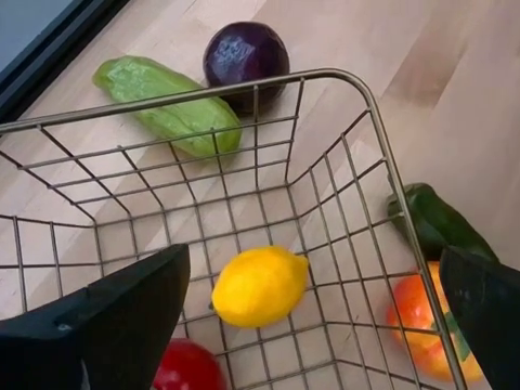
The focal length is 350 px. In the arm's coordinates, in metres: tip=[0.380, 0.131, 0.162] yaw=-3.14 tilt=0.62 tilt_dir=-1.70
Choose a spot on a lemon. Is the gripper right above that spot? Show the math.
Lemon: at (260, 284)
Going straight down, the gripper lands at: (284, 278)
Gap right in the image: about -0.016 m
Gap up in the image: about -0.004 m
Image right, in the arm's axes = (cos(yaw), sin(yaw)) = (cos(-3.14), sin(-3.14)) = (-1.000, -0.002)
Image up, in the arm's axes = (-sin(yaw), cos(yaw)) = (0.002, -1.000)
Move = gap right * image right + gap up * image up = -0.016 * (-1.000, -0.002) + (-0.004) * (0.002, -1.000) = (0.016, 0.004) m
New position = tip + move = (0.380, 0.131) + (0.016, 0.004) = (0.396, 0.135) m
Distance to move = sqrt(0.016^2 + 0.004^2) = 0.016 m
Lined up (within 0.02 m)? 0.016 < 0.02, so yes
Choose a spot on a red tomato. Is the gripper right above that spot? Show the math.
Red tomato: at (189, 367)
Going straight down, the gripper lands at: (284, 278)
Gap right in the image: about -0.059 m
Gap up in the image: about -0.054 m
Image right, in the arm's axes = (cos(yaw), sin(yaw)) = (cos(-3.14), sin(-3.14)) = (-1.000, -0.002)
Image up, in the arm's axes = (-sin(yaw), cos(yaw)) = (0.002, -1.000)
Move = gap right * image right + gap up * image up = -0.059 * (-1.000, -0.002) + (-0.054) * (0.002, -1.000) = (0.059, 0.054) m
New position = tip + move = (0.380, 0.131) + (0.059, 0.054) = (0.439, 0.185) m
Distance to move = sqrt(0.059^2 + 0.054^2) = 0.080 m
Lined up (within 0.02 m)? 0.080 >= 0.02, so no
